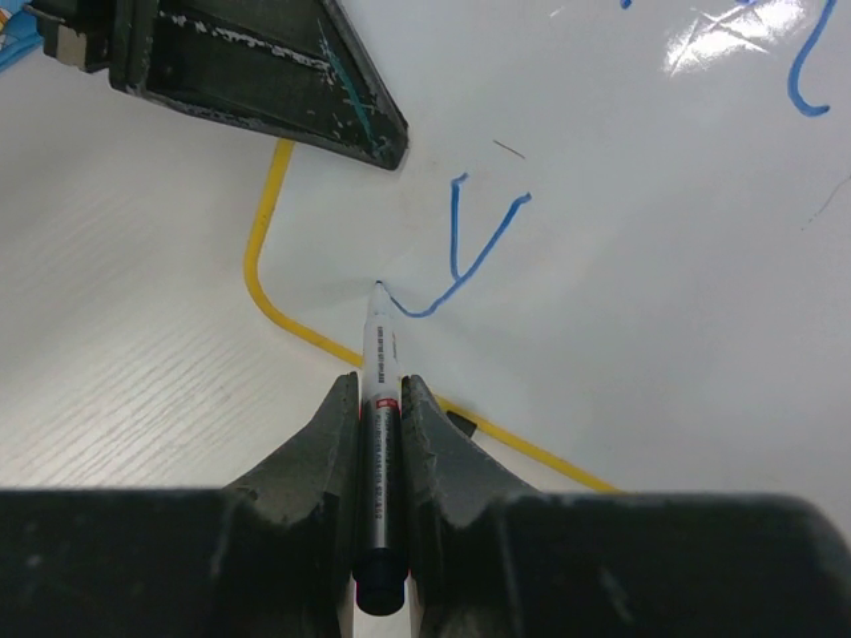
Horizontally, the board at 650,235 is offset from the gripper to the right.
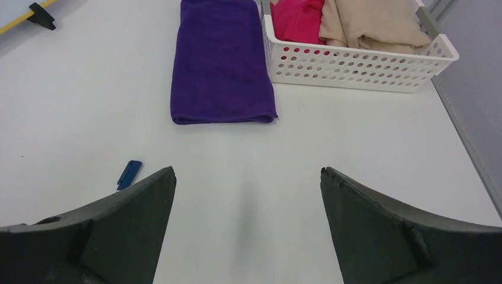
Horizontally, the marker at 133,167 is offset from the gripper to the left.
